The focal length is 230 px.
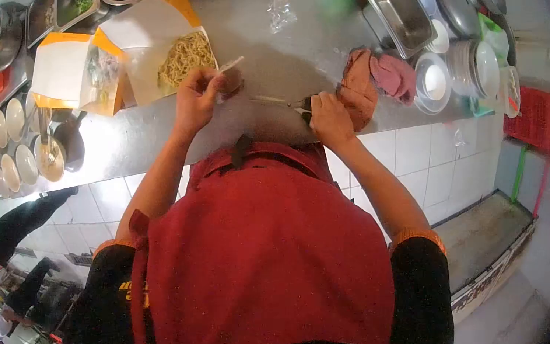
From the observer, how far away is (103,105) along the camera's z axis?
17.75 inches

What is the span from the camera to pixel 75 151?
49.8cm

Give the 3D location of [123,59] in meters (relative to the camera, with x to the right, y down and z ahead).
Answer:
(-0.328, -0.250, 0.373)

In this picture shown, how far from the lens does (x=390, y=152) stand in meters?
1.58

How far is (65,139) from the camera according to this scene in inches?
18.49

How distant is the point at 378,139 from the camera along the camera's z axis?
1.57 metres

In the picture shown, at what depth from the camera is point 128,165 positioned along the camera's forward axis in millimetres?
531

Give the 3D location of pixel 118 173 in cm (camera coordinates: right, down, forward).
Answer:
(-44.8, 0.7, 54.2)

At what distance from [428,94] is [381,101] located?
13.9 cm

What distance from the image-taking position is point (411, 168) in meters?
1.64

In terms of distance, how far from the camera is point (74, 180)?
530mm

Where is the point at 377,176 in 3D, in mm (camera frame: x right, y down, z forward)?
(200, 11, 409)

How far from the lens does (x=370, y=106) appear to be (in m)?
0.52
